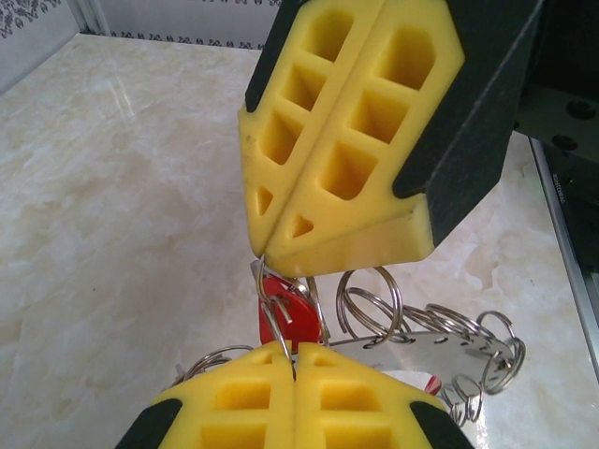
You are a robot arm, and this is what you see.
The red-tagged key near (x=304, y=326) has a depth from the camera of 4 inches.
